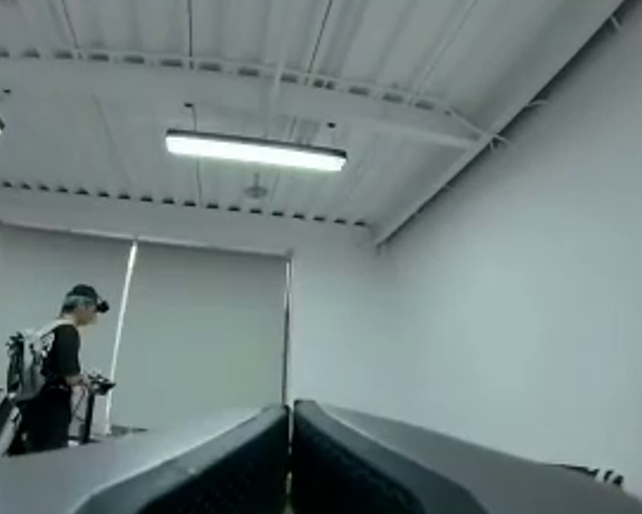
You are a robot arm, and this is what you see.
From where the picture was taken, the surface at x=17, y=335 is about 1.64 meters away.
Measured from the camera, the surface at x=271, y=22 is 1.70 meters away.
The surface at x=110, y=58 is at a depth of 1.80 meters.
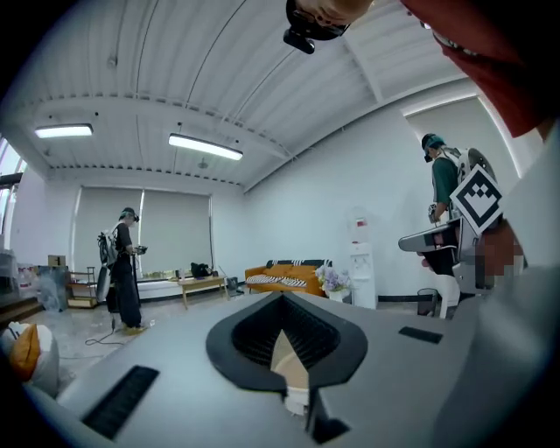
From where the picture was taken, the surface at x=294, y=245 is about 2.62 meters away.
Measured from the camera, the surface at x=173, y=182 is 2.59 meters away.
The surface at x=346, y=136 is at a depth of 1.83 meters.
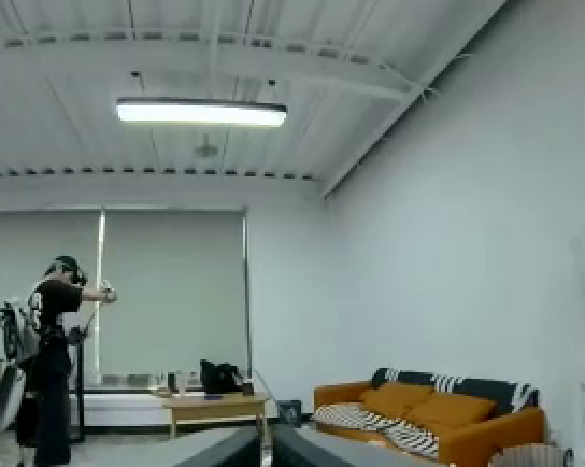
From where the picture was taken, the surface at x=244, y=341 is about 3.48 meters away.
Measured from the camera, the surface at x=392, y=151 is 2.84 meters away.
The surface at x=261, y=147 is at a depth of 3.31 meters.
